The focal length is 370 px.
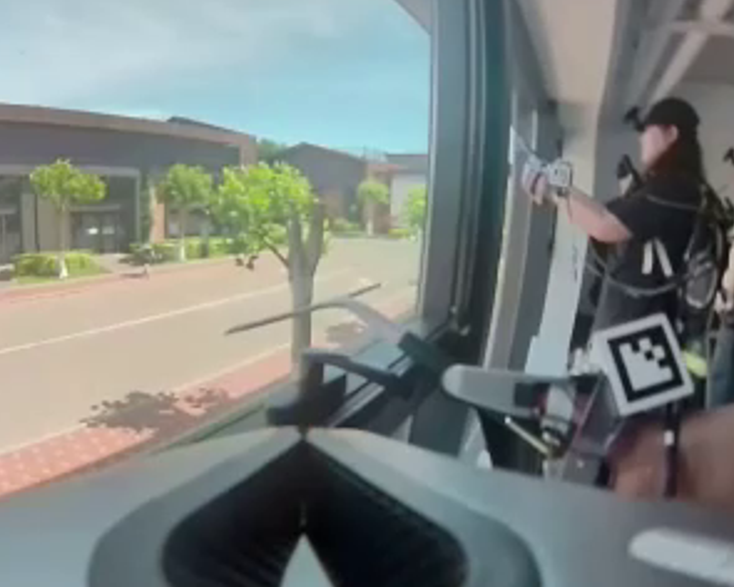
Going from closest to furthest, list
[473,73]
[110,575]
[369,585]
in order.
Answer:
1. [110,575]
2. [369,585]
3. [473,73]

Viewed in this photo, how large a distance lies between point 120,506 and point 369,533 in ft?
0.185

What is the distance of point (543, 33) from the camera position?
1140mm

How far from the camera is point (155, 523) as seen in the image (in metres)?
0.059

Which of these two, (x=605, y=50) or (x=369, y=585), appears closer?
(x=369, y=585)

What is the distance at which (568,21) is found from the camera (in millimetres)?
1020

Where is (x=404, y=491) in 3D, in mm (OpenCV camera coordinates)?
(9, 43, 80)

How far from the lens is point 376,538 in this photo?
0.083 m

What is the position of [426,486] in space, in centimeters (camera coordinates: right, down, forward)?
(1.4, 4.3, 8.2)

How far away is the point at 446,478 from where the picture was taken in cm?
8.5

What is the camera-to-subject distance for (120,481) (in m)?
0.069

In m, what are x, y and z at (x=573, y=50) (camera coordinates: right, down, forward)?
(0.843, -0.908, 1.256)

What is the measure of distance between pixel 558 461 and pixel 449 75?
23.08 inches

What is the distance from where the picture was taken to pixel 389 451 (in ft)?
0.319

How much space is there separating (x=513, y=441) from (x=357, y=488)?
322 mm

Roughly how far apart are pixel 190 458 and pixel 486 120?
27.02 inches

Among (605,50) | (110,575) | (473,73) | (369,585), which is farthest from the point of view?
(605,50)

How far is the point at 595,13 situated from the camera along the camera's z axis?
0.938 meters

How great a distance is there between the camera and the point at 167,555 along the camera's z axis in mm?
55

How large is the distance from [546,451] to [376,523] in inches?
11.86

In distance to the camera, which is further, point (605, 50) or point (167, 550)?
point (605, 50)

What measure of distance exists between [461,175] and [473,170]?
0.078 ft
